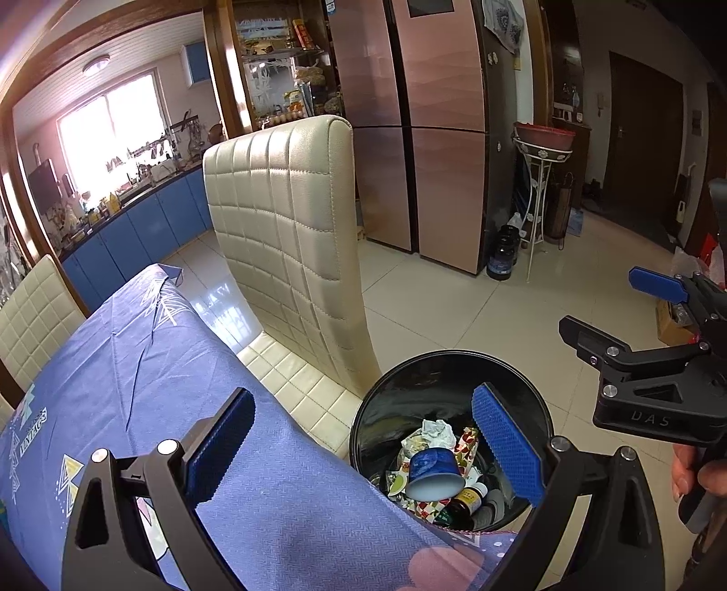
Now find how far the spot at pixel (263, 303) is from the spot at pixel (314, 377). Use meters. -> 0.203
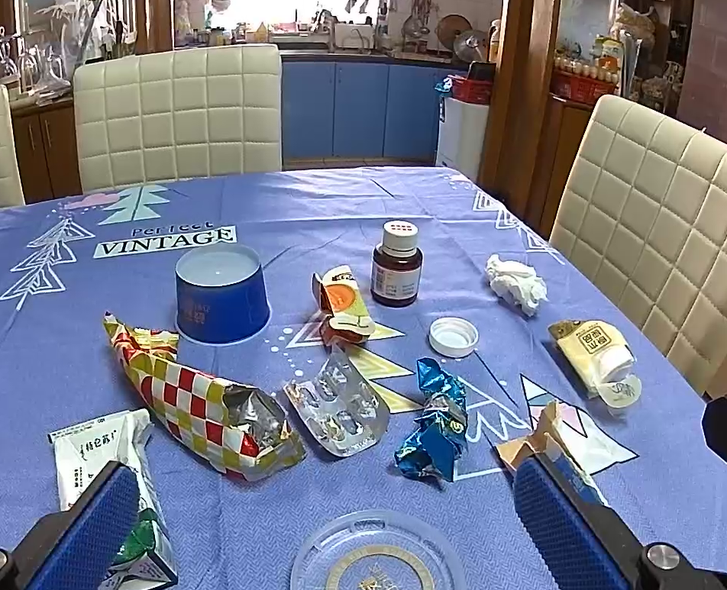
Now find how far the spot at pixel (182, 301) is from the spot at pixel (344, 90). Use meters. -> 3.064
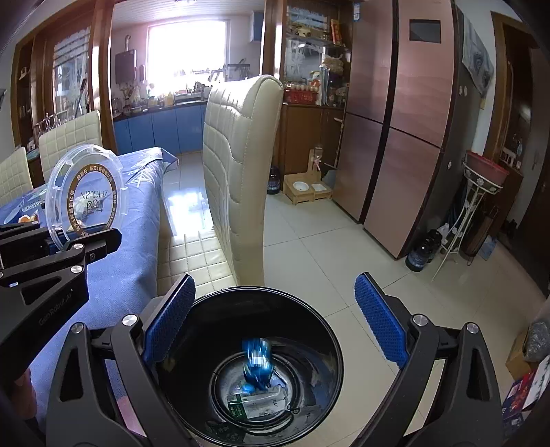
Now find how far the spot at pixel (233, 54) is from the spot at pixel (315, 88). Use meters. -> 2.233
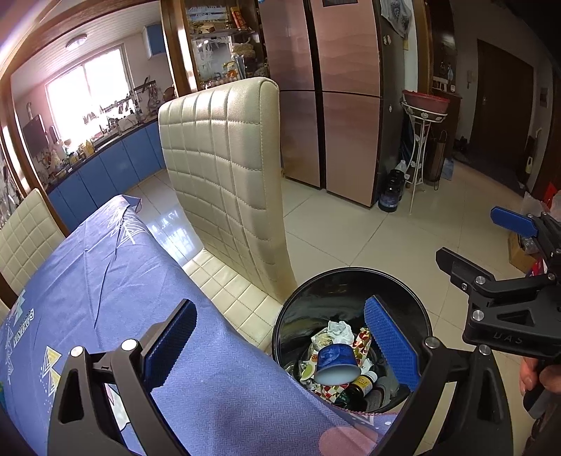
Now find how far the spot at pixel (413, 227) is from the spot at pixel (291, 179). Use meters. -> 1.100
